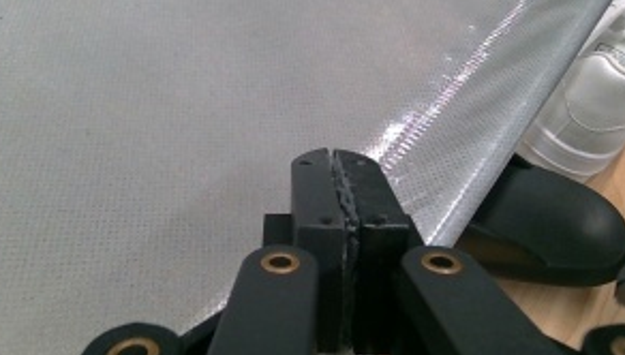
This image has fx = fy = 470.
Q: By how much does the camera's distance to point column 623, row 257 exceed its distance to point column 163, row 127? A rough figure will do. Tell me briefly.
A: Around 176 millimetres deeper.
Q: By how much does the camera's distance to point column 585, row 103 exceed its distance to point column 46, row 208? A rough figure will do. Tell me briefly.
A: Around 228 millimetres deeper.
Q: By how much does the camera's distance to point column 352, row 122 exceed its distance to point column 52, row 146? A rough figure will do. Tell me briefly.
A: Around 24 millimetres deeper.
